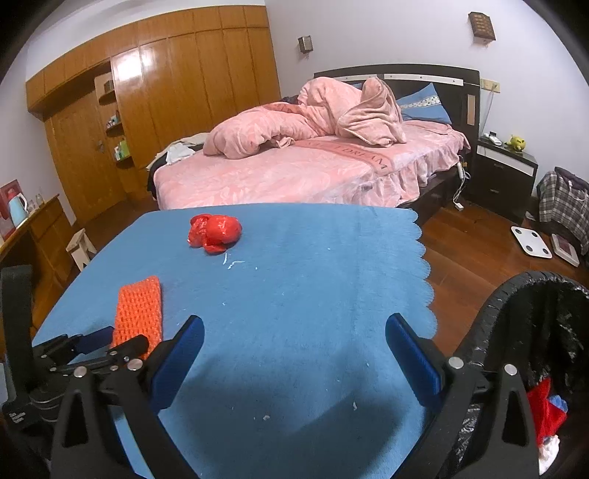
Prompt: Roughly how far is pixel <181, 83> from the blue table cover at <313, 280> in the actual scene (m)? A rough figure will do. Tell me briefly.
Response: Best guess: 3.1 m.

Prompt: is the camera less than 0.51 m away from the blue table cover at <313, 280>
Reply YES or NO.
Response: YES

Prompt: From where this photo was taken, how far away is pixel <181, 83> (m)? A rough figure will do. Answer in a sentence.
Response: I'd say 2.0 m.

